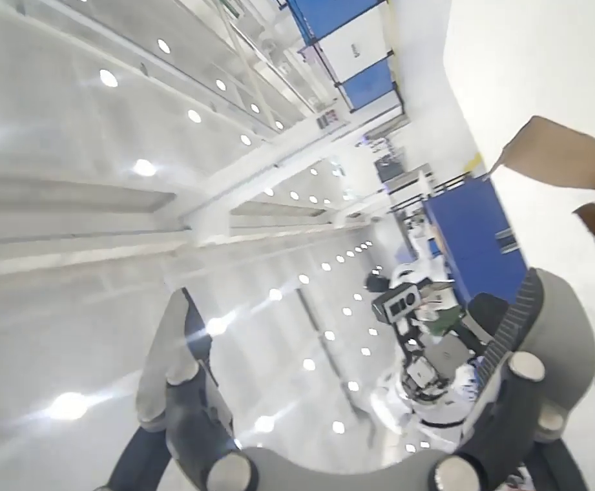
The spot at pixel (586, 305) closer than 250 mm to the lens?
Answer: No.
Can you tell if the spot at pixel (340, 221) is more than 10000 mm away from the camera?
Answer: No.
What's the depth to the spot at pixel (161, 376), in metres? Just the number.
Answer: 0.086
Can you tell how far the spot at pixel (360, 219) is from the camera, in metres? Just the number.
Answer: 6.725
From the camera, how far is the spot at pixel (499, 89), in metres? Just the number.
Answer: 0.508
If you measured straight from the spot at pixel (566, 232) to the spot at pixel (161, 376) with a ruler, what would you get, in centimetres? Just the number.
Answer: 62.0
